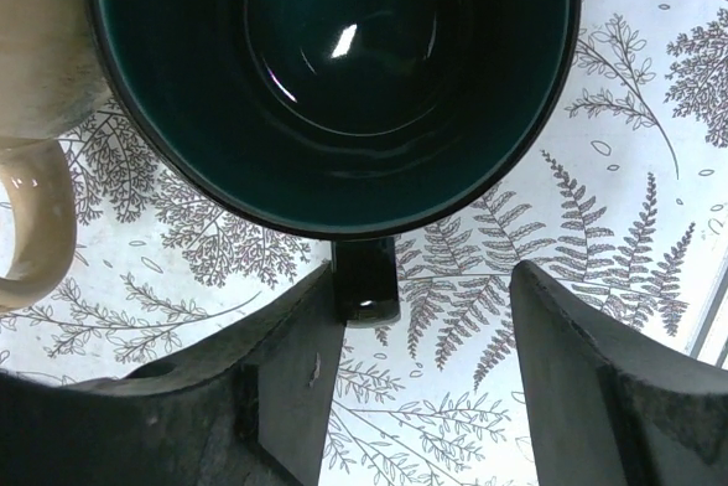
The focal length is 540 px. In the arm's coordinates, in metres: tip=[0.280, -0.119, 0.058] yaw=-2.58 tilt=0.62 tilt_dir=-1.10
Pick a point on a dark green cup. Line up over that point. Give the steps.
Dark green cup: pixel (328, 51)
Where the gripper would land: (420, 217)
Offset right in the image ≈ -0.028 m
Offset up in the image ≈ 0.060 m
Image right, in the arm's axes = (cos(yaw), sin(yaw)) = (cos(-2.58), sin(-2.58)) = (-0.846, -0.533)
Image up, in the arm's axes = (-sin(yaw), cos(yaw)) = (0.533, -0.846)
Move = offset right × image right + offset up × image up = -0.028 × (-0.846, -0.533) + 0.060 × (0.533, -0.846) = (0.056, -0.036) m
Goal = tip + move = (0.280, -0.119) + (0.056, -0.036) = (0.336, -0.155) m
Distance to move = √(0.056² + (-0.036)²) = 0.067 m
Lined up before moving (within 0.02 m)? 0.067 ≥ 0.02, so no
